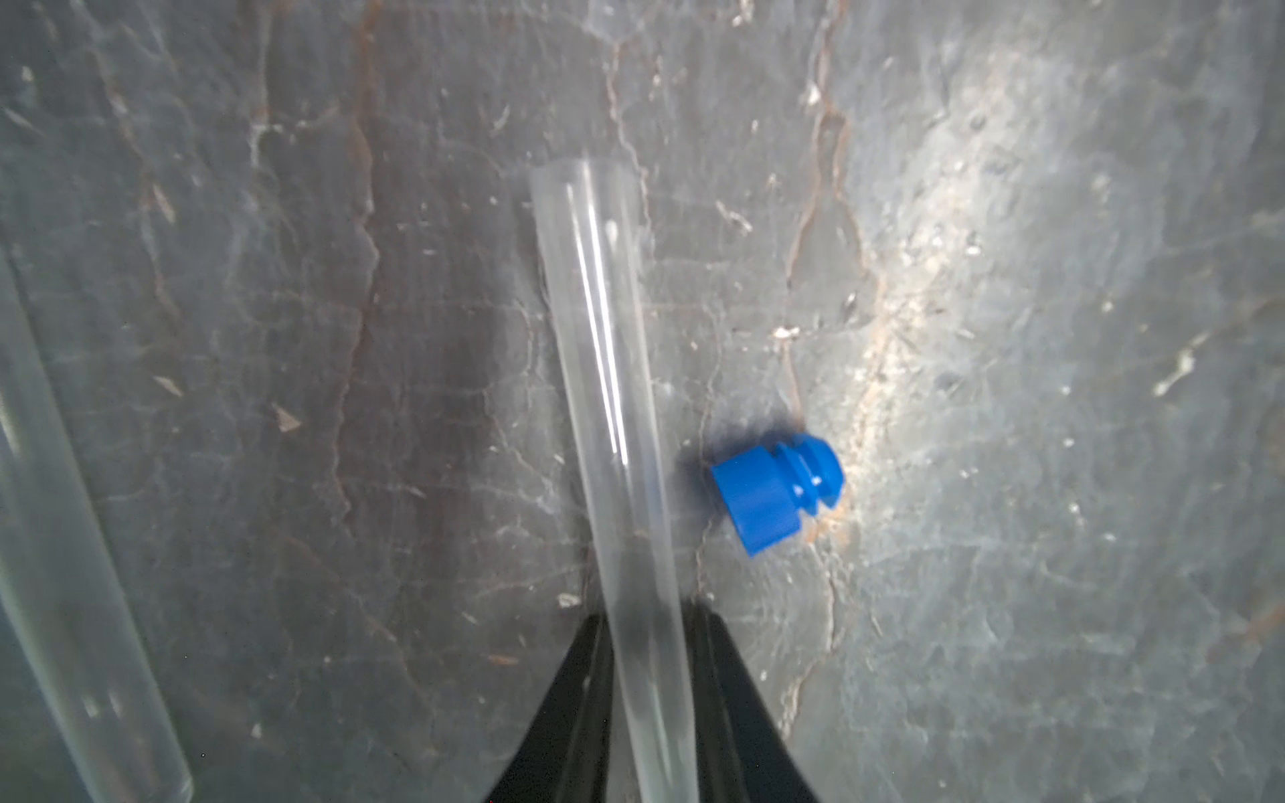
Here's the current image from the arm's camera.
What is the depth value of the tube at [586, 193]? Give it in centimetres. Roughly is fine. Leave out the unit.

8

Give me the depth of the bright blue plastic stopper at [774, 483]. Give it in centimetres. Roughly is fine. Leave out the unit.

7

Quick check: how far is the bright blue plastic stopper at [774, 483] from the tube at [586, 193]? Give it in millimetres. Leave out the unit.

56

